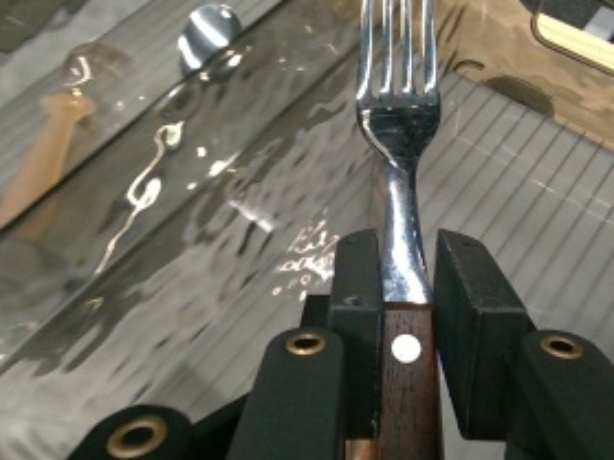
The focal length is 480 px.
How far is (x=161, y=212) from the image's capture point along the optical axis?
0.202m

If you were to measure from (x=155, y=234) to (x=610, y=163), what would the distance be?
211mm

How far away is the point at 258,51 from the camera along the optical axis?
19.2 centimetres

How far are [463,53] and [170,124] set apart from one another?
163 mm

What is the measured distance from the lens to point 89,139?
26.2 cm

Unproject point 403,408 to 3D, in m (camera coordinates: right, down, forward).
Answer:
(0.016, 0.030, 0.079)

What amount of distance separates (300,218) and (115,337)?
0.091 metres

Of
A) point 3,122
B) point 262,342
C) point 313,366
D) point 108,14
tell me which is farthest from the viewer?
point 108,14

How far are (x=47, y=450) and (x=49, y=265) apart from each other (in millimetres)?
62

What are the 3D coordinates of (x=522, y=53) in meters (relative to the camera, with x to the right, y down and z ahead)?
(0.110, -0.090, 0.233)

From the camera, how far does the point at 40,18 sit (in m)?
0.305

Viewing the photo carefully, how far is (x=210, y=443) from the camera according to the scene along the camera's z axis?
0.213ft

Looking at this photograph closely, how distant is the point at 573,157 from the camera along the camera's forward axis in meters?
0.226

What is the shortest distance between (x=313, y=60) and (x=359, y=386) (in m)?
0.181

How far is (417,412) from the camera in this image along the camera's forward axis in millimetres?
79

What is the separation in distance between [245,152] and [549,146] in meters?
0.159

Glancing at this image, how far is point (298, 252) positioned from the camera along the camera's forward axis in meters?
0.219

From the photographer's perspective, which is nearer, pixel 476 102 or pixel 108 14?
pixel 476 102

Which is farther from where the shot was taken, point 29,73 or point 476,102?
point 29,73

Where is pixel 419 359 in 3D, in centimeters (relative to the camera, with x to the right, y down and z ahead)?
(2.0, 2.3, 8.4)

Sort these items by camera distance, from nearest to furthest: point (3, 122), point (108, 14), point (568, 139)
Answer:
point (568, 139)
point (3, 122)
point (108, 14)

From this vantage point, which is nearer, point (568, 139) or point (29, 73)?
point (568, 139)

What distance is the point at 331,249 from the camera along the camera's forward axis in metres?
0.218
